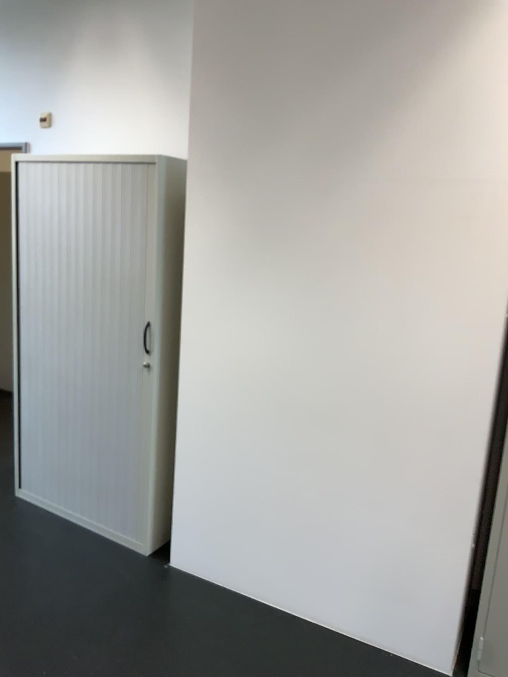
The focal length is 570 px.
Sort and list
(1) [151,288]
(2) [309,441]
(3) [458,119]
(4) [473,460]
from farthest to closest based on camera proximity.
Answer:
1. (1) [151,288]
2. (2) [309,441]
3. (4) [473,460]
4. (3) [458,119]

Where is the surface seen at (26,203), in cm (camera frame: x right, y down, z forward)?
(-119, -67, 297)

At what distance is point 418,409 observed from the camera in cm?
208

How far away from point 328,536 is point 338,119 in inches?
64.6

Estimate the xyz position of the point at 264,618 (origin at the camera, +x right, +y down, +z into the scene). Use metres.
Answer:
(0.05, 1.21, 2.37)

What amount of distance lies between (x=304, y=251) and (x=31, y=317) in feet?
5.43

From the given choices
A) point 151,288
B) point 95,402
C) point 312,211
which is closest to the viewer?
point 312,211

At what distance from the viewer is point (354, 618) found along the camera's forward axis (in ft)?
7.58

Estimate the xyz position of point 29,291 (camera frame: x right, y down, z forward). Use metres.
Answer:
(-1.21, -0.22, 3.05)

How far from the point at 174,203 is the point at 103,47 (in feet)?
4.38

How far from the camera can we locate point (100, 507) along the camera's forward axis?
2934 millimetres

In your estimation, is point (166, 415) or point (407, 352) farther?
point (166, 415)

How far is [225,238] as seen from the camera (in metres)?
2.37

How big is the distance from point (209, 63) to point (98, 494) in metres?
2.13

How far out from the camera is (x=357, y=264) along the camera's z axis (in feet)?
6.93

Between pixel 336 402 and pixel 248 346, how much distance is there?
43 cm

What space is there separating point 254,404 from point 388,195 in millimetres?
1009

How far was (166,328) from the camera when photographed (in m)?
2.57

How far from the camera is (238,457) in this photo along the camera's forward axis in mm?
2482

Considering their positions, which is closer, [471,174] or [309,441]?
[471,174]

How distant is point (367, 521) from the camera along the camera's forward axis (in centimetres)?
223

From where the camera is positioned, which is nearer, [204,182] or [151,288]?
[204,182]

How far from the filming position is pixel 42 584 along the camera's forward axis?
2.47 m
